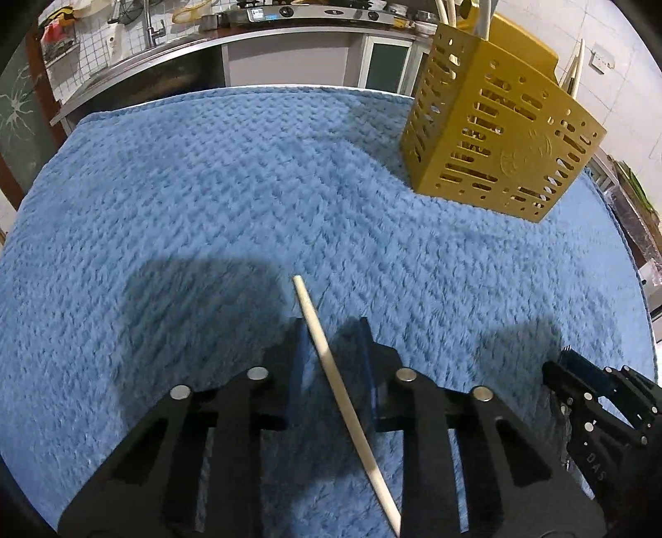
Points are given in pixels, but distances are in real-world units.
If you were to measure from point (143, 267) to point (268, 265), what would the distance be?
84 mm

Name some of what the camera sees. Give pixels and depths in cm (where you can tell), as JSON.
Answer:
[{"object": "chopstick", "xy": [331, 373], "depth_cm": 11.6}, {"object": "stove", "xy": [306, 12]}]

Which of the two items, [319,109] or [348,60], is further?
[348,60]

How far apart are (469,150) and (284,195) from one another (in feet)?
0.441

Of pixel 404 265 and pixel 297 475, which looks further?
pixel 404 265

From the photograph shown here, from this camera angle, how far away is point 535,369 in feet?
0.404

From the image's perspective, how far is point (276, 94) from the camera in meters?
0.254

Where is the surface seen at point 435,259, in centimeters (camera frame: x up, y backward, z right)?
(0.3, -15.7, 6.8)

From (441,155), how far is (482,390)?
0.488 ft

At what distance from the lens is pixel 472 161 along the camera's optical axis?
154 mm

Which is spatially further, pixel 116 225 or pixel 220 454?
pixel 116 225

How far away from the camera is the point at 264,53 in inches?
26.37

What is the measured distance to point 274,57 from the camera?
0.708 metres

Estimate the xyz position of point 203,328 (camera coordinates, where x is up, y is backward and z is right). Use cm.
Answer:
(-3.4, -12.0, -6.7)

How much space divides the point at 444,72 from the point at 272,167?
146mm

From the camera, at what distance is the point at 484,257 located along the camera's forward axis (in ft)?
0.535

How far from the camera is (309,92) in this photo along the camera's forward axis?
26.0 centimetres

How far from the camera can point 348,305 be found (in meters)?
0.136
